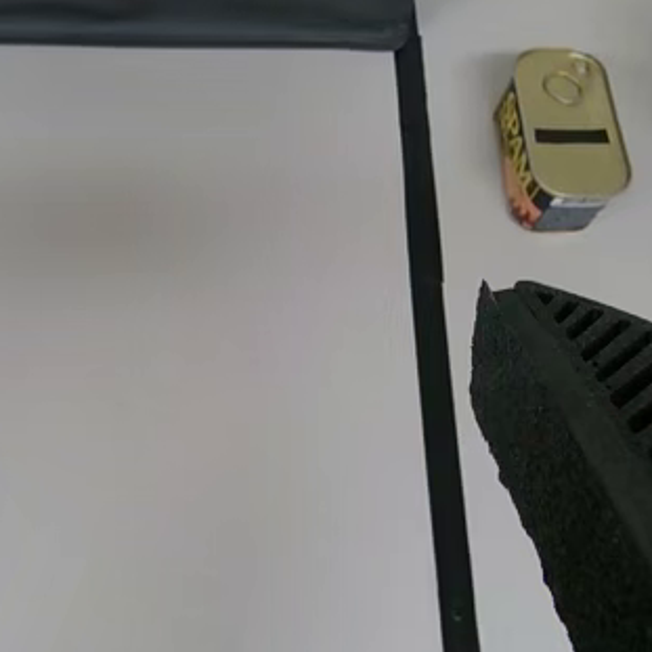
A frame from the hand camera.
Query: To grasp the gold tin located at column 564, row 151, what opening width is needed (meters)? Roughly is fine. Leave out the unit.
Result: 0.06
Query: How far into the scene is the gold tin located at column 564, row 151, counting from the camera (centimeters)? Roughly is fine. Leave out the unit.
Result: 46
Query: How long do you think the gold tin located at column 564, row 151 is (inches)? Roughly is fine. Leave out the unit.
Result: 4
